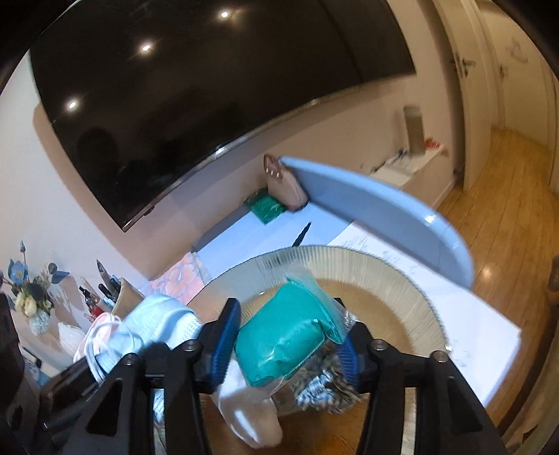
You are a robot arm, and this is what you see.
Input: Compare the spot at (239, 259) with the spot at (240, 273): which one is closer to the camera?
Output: spot at (240, 273)
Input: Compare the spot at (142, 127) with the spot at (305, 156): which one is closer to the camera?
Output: spot at (142, 127)
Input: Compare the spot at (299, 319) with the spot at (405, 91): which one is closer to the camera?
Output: spot at (299, 319)
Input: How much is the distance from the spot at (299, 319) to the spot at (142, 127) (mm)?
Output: 361
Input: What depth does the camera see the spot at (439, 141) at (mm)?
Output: 885
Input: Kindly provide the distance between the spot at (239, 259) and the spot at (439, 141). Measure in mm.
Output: 1271
